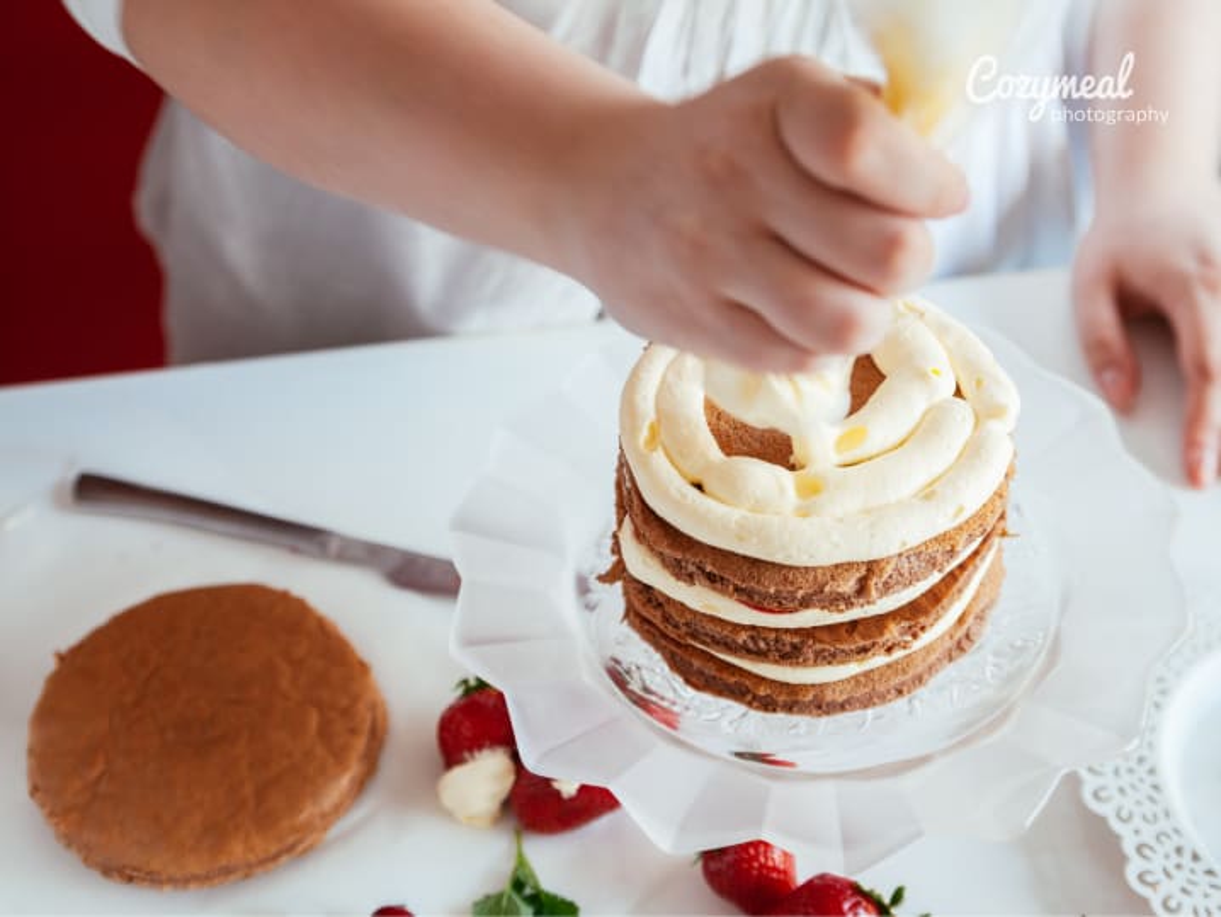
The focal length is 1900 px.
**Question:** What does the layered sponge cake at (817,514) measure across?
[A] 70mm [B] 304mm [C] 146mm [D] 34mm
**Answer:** C

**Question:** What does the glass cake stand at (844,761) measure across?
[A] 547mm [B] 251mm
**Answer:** B

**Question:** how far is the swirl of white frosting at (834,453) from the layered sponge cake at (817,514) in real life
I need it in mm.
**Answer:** 22mm.

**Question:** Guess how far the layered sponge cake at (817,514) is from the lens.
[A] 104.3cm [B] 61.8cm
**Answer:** B

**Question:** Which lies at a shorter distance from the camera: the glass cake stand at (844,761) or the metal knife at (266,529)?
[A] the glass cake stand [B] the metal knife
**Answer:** A

